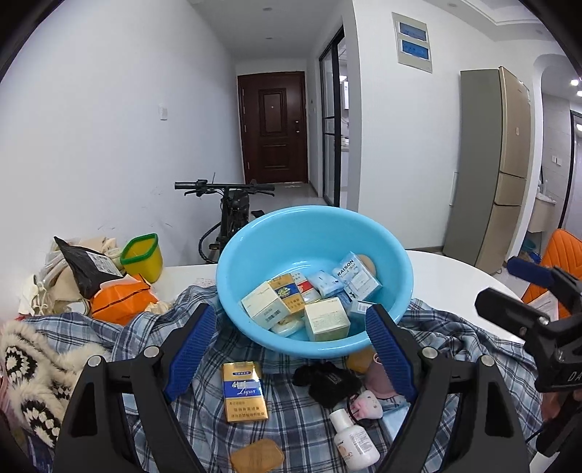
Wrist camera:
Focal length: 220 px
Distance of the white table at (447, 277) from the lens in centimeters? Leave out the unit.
48.3

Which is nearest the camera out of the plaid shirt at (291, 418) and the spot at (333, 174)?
plaid shirt at (291, 418)

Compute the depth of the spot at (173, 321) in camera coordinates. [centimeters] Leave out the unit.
25.1

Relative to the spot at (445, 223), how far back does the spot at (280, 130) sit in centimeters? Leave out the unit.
195.1

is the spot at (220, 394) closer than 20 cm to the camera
No.

